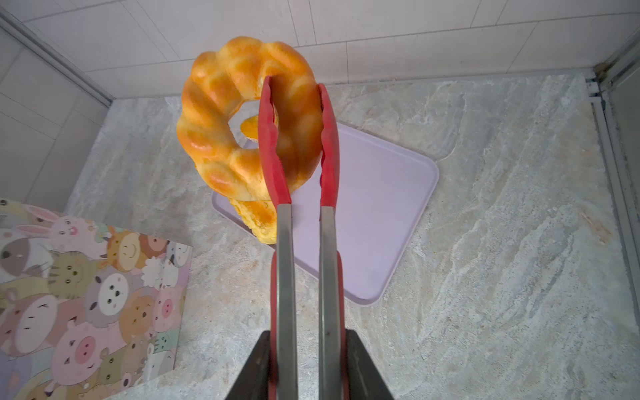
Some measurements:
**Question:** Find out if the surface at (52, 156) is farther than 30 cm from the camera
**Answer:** yes

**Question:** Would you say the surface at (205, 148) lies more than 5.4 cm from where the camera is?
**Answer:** yes

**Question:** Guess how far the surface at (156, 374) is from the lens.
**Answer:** 36.2 cm

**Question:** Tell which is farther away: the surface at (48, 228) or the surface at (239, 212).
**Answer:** the surface at (239, 212)

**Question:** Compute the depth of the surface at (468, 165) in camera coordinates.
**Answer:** 38.9 cm

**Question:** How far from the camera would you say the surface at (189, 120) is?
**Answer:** 13.6 cm

